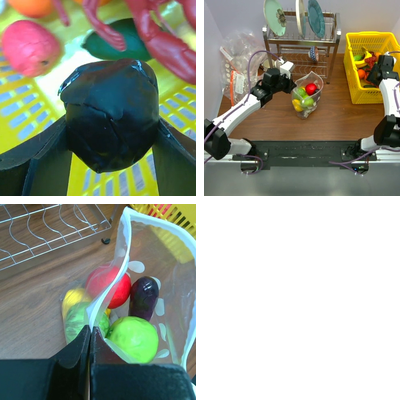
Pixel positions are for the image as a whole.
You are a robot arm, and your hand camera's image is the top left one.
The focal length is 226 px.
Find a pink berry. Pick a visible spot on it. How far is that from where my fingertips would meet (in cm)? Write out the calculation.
Where the fingertips would meet: pixel (112, 118), depth ≈ 14.9 cm
Pink berry: pixel (30, 45), depth ≈ 26.2 cm
Ahead = object depth - fingertip depth = 26.2 - 14.9 = 11.3 cm
Right of the fingertips ≈ -9.7 cm
Down from the fingertips ≈ -7.1 cm
Distance = sqrt(ahead^2 + right^2 + down^2) = sqrt(11.3^2 + (-9.7)^2 + (-7.1)^2) = 16.5 cm
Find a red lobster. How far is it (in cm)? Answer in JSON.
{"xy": [156, 2], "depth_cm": 23.2}
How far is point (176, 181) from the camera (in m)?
0.088
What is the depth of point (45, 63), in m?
0.281
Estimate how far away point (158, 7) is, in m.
0.236
